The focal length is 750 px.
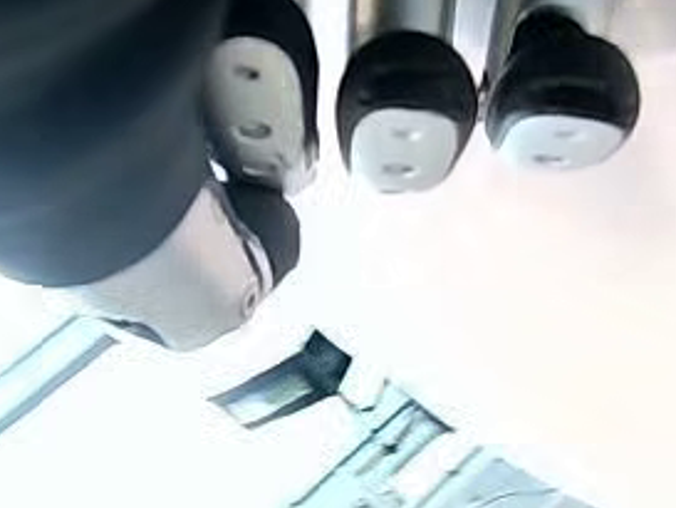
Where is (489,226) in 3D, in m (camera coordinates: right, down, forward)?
(0.037, -0.007, 0.182)

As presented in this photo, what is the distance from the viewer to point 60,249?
77mm

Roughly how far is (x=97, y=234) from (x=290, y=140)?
3.9cm

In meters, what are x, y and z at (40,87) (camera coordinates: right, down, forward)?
(-0.024, -0.013, 0.060)

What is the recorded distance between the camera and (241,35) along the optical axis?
9.1 centimetres

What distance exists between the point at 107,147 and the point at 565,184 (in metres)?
0.118

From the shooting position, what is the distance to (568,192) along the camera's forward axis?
0.534 feet

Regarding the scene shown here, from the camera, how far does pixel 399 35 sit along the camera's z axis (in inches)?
4.03

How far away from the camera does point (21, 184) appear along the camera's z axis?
6.5cm

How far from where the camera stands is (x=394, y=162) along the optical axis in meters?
0.113

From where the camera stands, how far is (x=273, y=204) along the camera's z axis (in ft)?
0.395

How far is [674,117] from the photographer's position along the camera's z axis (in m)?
0.139

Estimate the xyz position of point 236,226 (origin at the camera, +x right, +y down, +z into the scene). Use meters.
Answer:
(-0.014, -0.004, 0.102)

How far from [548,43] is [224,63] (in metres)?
0.042

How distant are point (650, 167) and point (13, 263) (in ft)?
0.386

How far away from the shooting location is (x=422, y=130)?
0.101m
